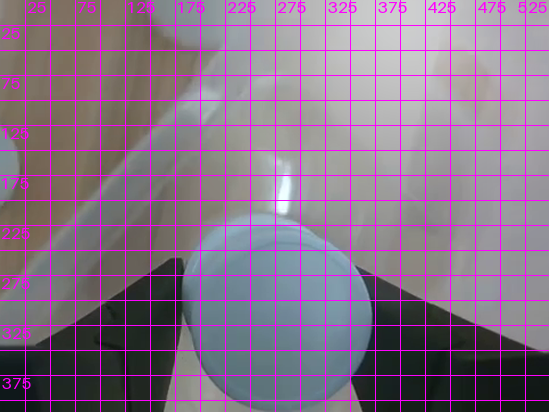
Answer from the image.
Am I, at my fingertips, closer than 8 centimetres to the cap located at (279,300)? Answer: Yes
